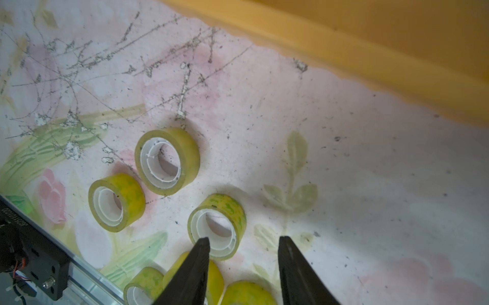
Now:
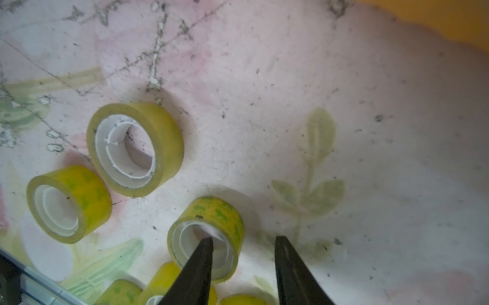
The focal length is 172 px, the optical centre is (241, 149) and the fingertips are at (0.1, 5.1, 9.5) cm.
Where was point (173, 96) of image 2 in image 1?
[193, 123]
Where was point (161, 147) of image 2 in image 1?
[185, 159]
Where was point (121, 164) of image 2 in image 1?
[156, 171]
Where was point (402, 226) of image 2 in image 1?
[365, 221]
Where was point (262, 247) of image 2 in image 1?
[258, 239]
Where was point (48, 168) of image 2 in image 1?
[100, 175]
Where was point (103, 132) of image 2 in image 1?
[146, 149]
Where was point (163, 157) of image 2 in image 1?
[186, 166]
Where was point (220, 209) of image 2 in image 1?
[229, 204]
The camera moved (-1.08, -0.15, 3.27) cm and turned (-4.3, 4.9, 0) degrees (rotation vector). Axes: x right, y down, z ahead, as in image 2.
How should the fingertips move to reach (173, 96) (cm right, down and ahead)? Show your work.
In image 1: (193, 123)
Lens distortion: small, but non-square pixels can throw off triangulation
Estimated depth ≈ 9.2 cm
Right of the camera = (x - centre x) × depth / focal length = (173 - 241) × 9.2 / 172 = -3.6 cm
Down from the camera = (y - centre y) × depth / focal length = (96 - 149) × 9.2 / 172 = -2.8 cm
From the fingertips = (right, down, depth) - fingertips = (-3.6, -2.8, 9.2) - (0.1, 5.1, 9.5) = (-3.7, -7.9, -0.3) cm
If I closed now, would that point be between the fingertips? no
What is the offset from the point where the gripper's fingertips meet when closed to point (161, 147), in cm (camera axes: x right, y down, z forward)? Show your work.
In image 1: (185, 159)
Lens distortion: small
Without the rotation = (185, 159) rotated by (4.3, -4.9, 0) degrees = (168, 146)
Parallax in x = 168 - 161 = 7 px, too small to triangulate
Estimated depth ≈ 8.3 cm
Right of the camera = (x - centre x) × depth / focal length = (161 - 241) × 8.3 / 172 = -3.9 cm
Down from the camera = (y - centre y) × depth / focal length = (147 - 149) × 8.3 / 172 = -0.1 cm
From the fingertips = (right, down, depth) - fingertips = (-3.9, -0.1, 8.3) - (0.1, 5.1, 9.5) = (-4.0, -5.2, -1.2) cm
If I closed now, would that point be between the fingertips? no
